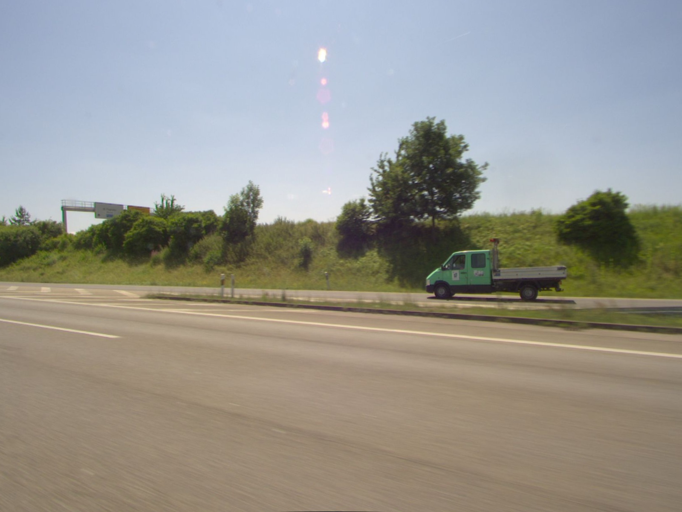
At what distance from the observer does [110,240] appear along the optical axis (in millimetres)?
48734

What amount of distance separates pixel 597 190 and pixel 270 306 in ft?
68.8

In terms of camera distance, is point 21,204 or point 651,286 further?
point 21,204

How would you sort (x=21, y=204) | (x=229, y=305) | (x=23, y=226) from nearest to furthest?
(x=229, y=305) → (x=23, y=226) → (x=21, y=204)

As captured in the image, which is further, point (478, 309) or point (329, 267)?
point (329, 267)

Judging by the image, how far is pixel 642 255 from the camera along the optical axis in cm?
2287

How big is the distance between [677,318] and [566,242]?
1661 cm

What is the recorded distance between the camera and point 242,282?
30.4 m

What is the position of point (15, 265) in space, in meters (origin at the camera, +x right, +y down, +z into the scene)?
(-39.12, 1.06, 49.16)

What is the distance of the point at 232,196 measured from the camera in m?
38.6

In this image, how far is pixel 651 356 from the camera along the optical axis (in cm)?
710

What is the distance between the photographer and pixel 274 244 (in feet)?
114

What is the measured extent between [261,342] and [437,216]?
76.7 ft

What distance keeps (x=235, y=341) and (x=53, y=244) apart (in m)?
56.8

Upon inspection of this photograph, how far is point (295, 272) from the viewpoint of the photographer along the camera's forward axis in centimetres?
3117

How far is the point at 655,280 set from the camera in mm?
21379

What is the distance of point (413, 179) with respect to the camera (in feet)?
92.1

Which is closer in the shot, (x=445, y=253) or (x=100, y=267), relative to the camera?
(x=445, y=253)

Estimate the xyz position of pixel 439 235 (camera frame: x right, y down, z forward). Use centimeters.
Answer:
(708, -138, 3029)

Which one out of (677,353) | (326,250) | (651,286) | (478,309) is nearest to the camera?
(677,353)

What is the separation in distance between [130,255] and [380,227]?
26.9m

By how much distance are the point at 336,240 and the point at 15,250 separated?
149 ft

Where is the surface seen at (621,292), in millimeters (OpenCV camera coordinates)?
(13365, 1669, 20306)
